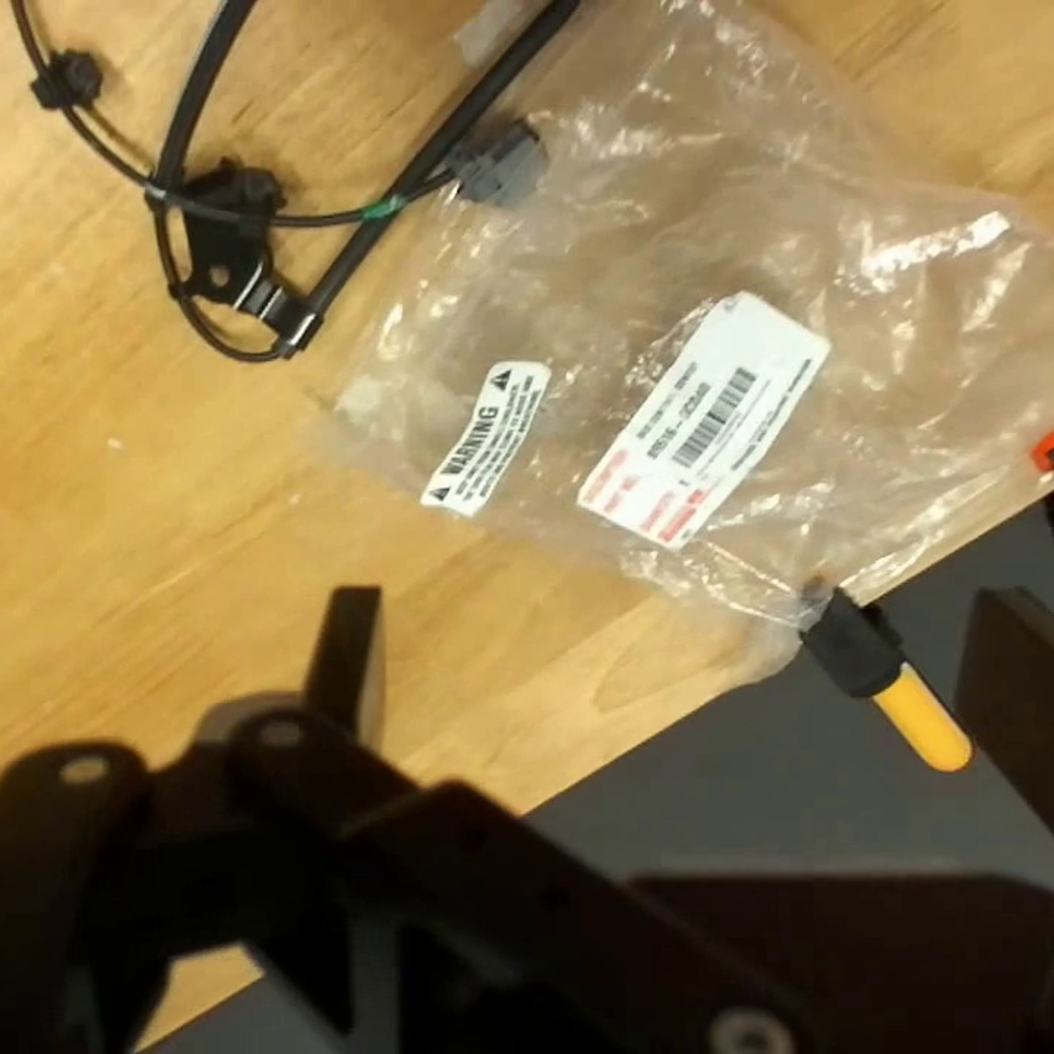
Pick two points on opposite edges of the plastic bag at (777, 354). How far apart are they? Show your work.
Physical span ≈ 19.5 cm
Opposite edges: (618, 564), (920, 166)
Span in the image = √((920 − 618)² + (564 − 166)²) = 500 px
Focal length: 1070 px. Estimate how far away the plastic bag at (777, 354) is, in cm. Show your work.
Depth = focal length × physical span / span in the image = 1070 × 19.5 / 500 = 41.7 cm
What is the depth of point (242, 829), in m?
0.11
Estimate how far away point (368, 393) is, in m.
0.43
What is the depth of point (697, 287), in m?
0.40
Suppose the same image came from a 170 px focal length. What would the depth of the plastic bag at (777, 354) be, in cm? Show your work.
Depth = focal length × physical span / span in the image = 170 × 19.5 / 500 = 6.6 cm
